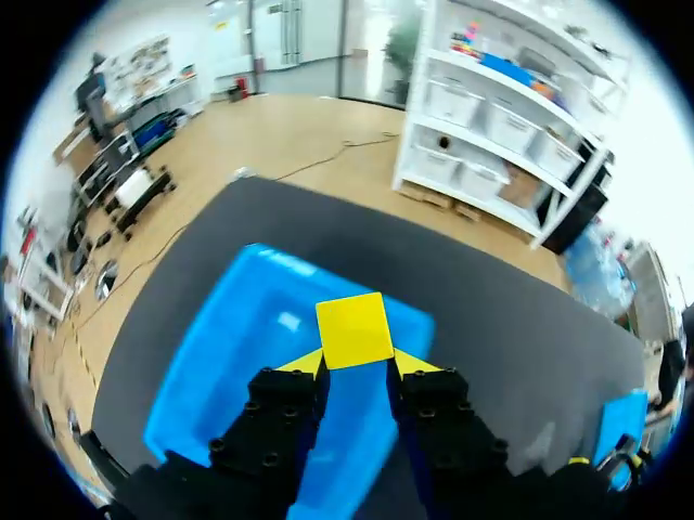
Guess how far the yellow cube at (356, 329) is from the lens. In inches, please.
4.2 in
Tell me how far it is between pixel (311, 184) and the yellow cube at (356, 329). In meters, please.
1.506 m
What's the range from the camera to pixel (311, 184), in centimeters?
146.3 cm
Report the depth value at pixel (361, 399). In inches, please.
7.4 in
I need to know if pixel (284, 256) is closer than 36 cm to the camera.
yes
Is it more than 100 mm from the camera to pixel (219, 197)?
yes
